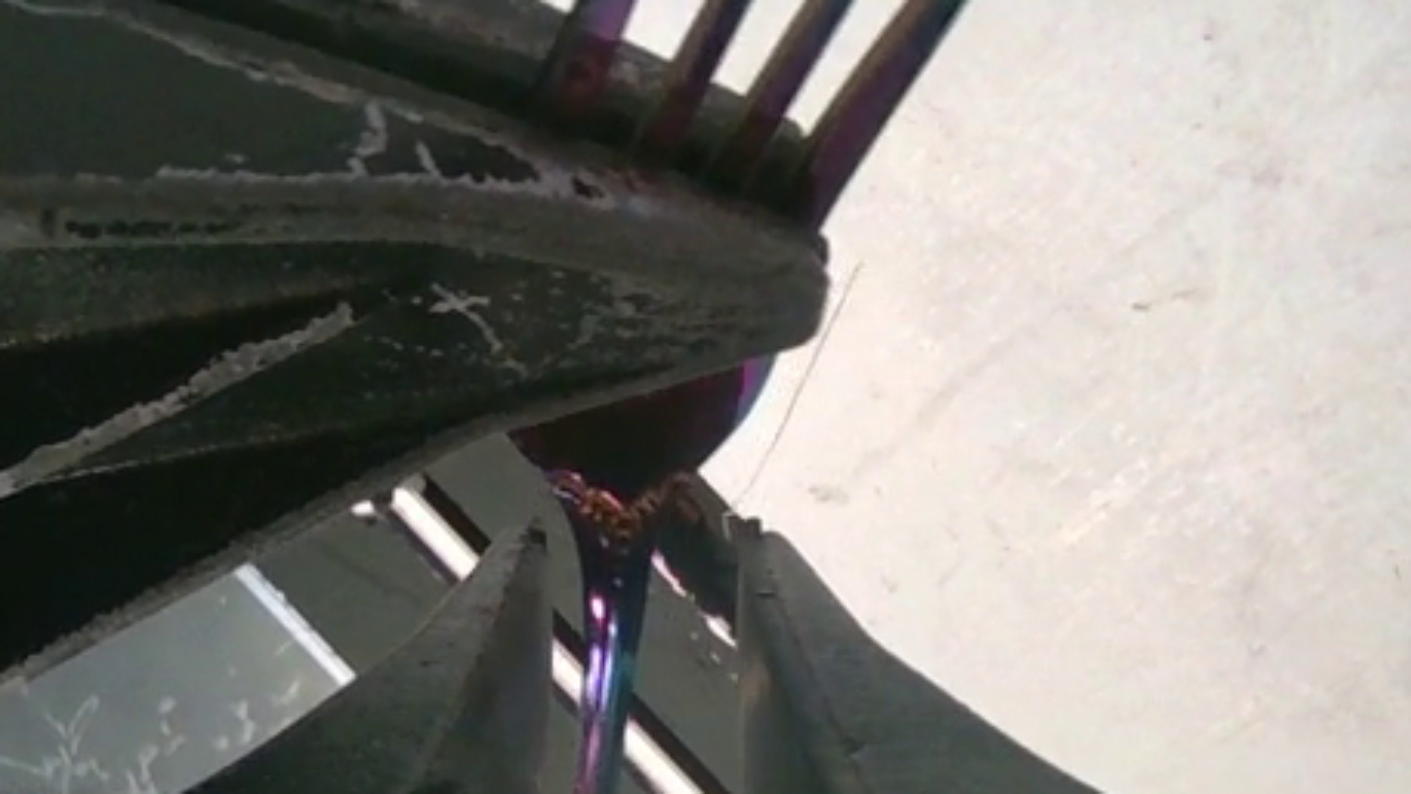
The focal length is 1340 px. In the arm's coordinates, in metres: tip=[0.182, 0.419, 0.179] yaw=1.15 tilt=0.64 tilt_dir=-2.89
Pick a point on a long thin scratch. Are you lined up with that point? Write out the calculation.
Long thin scratch: at (859, 264)
Where the gripper would land if lowered straight down: (970, 202)
Error right in the image ~ -0.024 m
Error up in the image ~ -0.017 m
Image right, in the arm's axes = (cos(yaw), sin(yaw)) = (cos(1.15), sin(1.15)) = (0.408, 0.913)
Image up, in the arm's axes = (-sin(yaw), cos(yaw)) = (-0.913, 0.408)
Move = error right * image right + error up * image up = -0.024 * (0.408, 0.913) + (-0.017) * (-0.913, 0.408) = (0.006, -0.029) m
Goal = tip + move = (0.182, 0.419) + (0.006, -0.029) = (0.188, 0.390) m
Length of the move = sqrt(0.006**2 + (-0.029)**2) = 0.030 m
Lined up (within 0.02 m)? 0.030 >= 0.02, so no
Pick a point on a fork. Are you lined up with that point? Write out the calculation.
Fork: at (612, 449)
Where the gripper would land if lowered straight down: (970, 202)
Error right in the image ~ 0.006 m, after correcting for the viewing angle (in raw pixels, the point is left of the landing spot)
Error up in the image ~ 0.021 m, after correcting for the viewing angle (in raw pixels, the point is below the landing spot)
Image right, in the arm's axes = (cos(yaw), sin(yaw)) = (cos(1.15), sin(1.15)) = (0.408, 0.913)
Image up, in the arm's axes = (-sin(yaw), cos(yaw)) = (-0.913, 0.408)
Move = error right * image right + error up * image up = 0.006 * (0.408, 0.913) + 0.021 * (-0.913, 0.408) = (-0.017, 0.014) m
Goal = tip + move = (0.182, 0.419) + (-0.017, 0.014) = (0.165, 0.433) m
Length of the move = sqrt((-0.017)**2 + 0.014**2) = 0.022 m
Lined up (within 0.02 m)? 0.022 >= 0.02, so no
